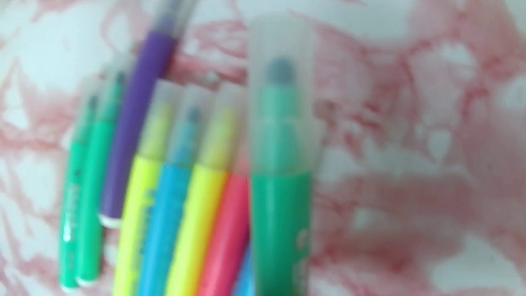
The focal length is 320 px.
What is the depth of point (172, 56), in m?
0.138
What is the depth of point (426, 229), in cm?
12.5
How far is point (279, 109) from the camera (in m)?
0.068
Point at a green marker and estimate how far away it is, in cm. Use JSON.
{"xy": [88, 254], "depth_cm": 14.4}
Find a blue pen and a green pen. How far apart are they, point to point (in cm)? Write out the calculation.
Blue pen: at (193, 111), depth ≈ 12.9 cm
Green pen: at (281, 121), depth ≈ 6.9 cm
Offset across the image ≈ 4.0 cm
Depth offset = 12.9 - 6.9 = 6.0 cm
Distance = √(offset across the image² + depth offset²) = √(4.0² + 6.0²) = 7.2 cm
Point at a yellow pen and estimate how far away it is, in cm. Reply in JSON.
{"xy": [220, 138], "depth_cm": 12.7}
